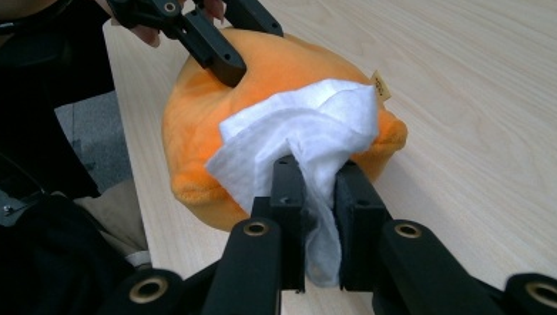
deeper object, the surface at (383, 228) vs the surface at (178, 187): the surface at (178, 187)
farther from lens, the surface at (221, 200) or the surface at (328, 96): the surface at (221, 200)
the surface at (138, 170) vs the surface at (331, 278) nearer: the surface at (331, 278)
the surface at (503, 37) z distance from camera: 269 millimeters
